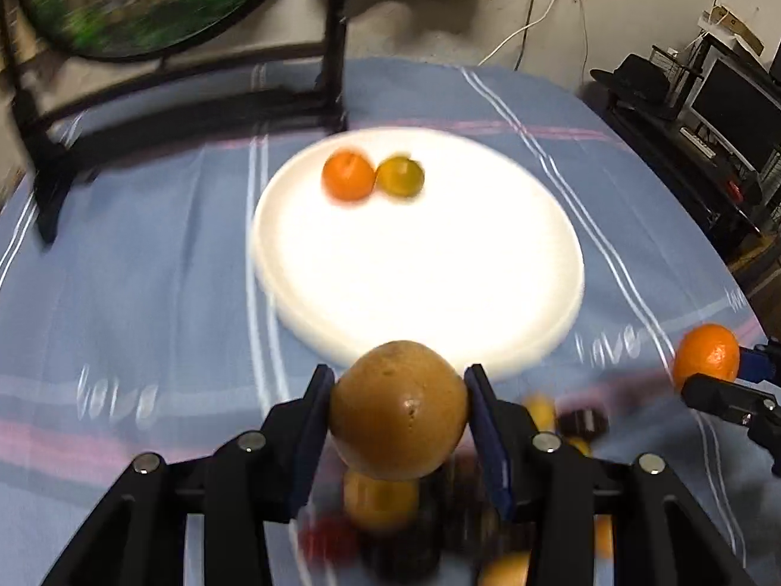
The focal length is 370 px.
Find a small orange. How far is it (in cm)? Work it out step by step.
Position in the image: (346, 174)
Opposite edges: (321, 175), (375, 175)
Span in the image = 375 − 321 = 54 px
Actual span ≈ 4.4 cm
Distance = focal length × actual span ÷ span in the image = 370 × 4.4 ÷ 54 = 30.1 cm
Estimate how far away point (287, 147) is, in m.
0.36
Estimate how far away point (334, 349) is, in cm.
19.9
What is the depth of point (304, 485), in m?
0.08
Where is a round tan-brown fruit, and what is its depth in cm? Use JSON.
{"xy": [399, 405], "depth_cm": 9.7}
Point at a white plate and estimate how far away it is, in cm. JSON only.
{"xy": [472, 270], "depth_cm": 28.2}
